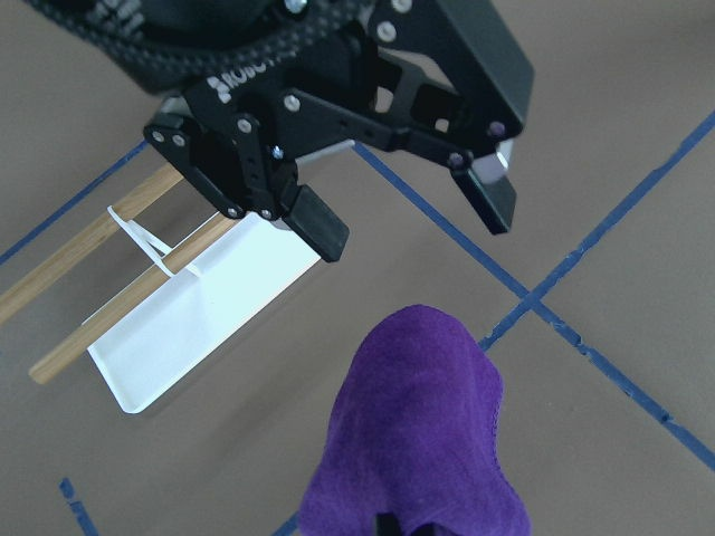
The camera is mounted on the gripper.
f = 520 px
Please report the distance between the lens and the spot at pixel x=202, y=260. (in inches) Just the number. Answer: 19.5
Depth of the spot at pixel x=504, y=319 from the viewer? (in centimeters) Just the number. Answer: 42.6
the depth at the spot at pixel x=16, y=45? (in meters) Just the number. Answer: 0.657
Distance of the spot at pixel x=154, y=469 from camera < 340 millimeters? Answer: no
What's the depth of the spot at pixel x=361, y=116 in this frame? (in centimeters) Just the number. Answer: 18.5
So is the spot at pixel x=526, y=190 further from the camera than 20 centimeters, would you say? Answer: yes
